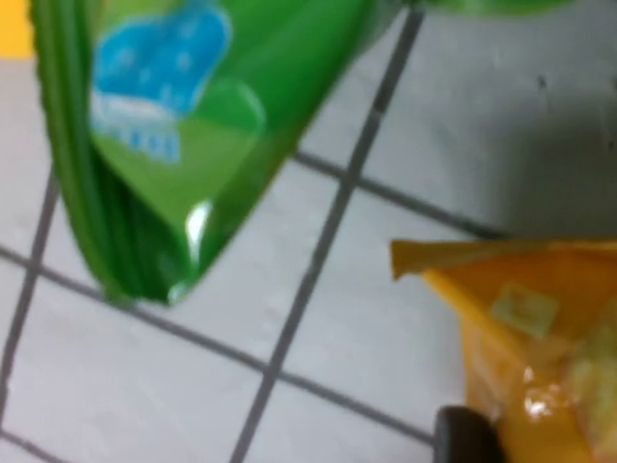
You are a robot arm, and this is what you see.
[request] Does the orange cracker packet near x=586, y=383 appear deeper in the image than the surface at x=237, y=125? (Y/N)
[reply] Y
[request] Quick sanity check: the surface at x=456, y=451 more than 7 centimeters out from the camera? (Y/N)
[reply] Y
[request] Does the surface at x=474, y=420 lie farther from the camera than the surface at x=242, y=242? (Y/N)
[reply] N
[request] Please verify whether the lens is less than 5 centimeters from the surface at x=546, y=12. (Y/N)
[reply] N
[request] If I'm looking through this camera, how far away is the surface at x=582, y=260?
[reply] ~9.5 centimeters
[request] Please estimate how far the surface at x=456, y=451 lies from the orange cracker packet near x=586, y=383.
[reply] ~1.8 centimeters
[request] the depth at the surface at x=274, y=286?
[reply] ~13.4 centimeters
